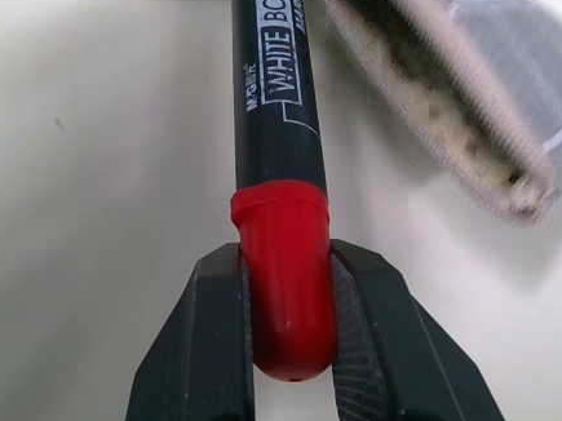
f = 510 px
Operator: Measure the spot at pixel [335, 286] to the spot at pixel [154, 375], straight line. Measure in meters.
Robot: 0.034 m
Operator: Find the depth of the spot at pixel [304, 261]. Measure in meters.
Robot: 0.086 m
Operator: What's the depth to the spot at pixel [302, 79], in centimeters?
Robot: 10.7 cm
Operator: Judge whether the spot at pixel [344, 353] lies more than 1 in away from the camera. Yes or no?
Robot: yes
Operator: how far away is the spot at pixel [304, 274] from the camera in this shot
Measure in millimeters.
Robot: 84 mm
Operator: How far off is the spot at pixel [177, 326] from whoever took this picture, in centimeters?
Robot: 7.0 cm
